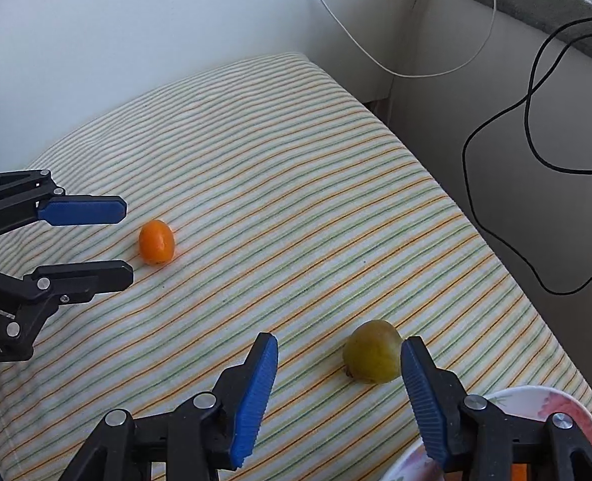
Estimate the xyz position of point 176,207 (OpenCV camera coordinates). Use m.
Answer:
(-0.084, -0.024, 0.207)

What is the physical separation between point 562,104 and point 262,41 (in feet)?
1.126

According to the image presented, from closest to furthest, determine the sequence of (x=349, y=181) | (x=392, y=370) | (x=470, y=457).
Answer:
(x=470, y=457)
(x=392, y=370)
(x=349, y=181)

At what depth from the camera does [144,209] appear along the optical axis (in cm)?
20.6

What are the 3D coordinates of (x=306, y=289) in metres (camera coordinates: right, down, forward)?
(0.006, 0.028, 0.175)

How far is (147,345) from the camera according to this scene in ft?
0.518

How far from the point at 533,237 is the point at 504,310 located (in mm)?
242

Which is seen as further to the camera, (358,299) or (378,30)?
(378,30)

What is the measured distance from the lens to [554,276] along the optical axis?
0.305 metres

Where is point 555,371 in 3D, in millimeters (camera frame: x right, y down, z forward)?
(174, 87, 140)

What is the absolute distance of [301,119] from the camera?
0.830 feet

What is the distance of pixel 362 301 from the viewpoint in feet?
0.561

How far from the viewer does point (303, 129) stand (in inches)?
9.66

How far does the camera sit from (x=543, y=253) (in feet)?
1.026

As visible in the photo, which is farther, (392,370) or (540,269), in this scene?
(540,269)

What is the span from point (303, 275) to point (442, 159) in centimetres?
35.7

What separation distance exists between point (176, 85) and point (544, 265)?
506 mm

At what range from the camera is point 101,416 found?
0.132 meters

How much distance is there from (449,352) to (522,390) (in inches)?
2.01

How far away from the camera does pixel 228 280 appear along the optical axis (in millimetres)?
179

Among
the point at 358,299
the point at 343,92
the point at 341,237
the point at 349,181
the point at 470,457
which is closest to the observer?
the point at 470,457

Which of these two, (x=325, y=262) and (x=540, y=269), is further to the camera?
(x=540, y=269)

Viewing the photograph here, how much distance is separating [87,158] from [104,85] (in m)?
0.087
